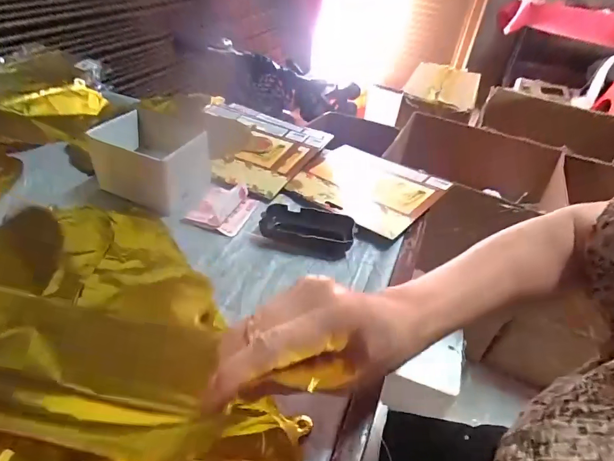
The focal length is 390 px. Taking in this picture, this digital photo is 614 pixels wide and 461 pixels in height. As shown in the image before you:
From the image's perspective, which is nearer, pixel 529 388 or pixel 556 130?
pixel 529 388

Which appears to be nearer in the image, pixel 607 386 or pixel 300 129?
pixel 607 386

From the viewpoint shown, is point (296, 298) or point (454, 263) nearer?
point (296, 298)

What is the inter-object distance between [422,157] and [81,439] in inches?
54.16

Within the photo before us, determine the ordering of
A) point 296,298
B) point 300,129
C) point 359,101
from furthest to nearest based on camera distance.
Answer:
point 359,101 > point 300,129 > point 296,298

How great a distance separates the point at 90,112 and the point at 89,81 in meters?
0.080

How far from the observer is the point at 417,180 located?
0.558m

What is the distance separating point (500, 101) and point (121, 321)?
1.758 metres

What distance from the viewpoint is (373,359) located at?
0.239 meters

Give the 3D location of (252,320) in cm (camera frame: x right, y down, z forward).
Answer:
(-3.7, 6.1, 26.2)

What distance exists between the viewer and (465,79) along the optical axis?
1616 millimetres

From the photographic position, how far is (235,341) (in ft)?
0.854

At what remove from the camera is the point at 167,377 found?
37.8 cm

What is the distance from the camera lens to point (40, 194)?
0.496 metres

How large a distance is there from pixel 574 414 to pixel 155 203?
477 millimetres

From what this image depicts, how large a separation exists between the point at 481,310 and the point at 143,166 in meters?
0.394

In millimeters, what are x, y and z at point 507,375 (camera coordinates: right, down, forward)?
(586, 424, 1143)

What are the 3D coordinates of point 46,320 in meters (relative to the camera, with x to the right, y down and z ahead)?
(-0.233, 0.081, 0.349)

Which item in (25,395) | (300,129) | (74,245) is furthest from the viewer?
(300,129)

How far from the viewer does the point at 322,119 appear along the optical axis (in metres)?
1.398

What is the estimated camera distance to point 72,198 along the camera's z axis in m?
0.496

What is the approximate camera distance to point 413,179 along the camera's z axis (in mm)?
559

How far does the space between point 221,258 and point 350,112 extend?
1.713 metres
